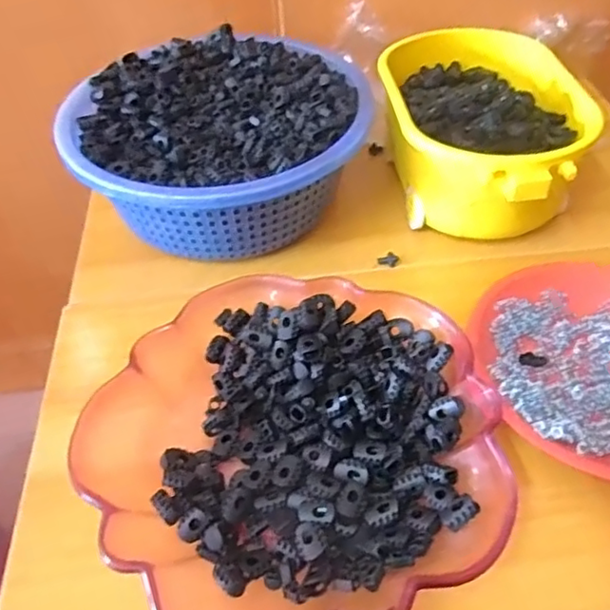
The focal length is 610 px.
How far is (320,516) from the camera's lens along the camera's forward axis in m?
0.361

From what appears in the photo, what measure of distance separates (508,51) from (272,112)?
0.860ft

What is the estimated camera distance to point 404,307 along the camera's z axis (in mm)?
432

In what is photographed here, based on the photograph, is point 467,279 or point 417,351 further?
point 467,279

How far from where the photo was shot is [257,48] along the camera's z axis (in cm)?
59.2

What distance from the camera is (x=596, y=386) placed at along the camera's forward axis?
430 millimetres

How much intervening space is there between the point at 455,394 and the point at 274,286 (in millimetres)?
152

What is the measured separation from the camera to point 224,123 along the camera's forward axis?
544 millimetres

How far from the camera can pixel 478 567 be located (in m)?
0.308

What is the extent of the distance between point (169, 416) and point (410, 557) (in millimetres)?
183

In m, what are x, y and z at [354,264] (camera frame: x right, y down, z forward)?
(0.045, -0.036, 0.545)

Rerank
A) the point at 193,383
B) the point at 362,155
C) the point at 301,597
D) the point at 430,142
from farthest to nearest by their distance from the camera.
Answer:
the point at 362,155 > the point at 430,142 > the point at 193,383 > the point at 301,597

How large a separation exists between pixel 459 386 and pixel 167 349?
199 mm

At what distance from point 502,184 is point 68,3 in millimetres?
544

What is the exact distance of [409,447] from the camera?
386 mm

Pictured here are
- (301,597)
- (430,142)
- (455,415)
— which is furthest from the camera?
(430,142)

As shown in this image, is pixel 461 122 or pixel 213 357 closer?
pixel 213 357

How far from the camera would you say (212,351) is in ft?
1.436

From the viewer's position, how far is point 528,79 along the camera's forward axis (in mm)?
610

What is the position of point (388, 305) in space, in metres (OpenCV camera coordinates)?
(0.060, 0.000, 0.435)

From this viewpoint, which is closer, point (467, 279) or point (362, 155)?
point (467, 279)

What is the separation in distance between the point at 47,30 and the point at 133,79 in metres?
0.233

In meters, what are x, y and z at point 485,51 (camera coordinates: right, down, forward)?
(0.187, -0.264, 0.633)
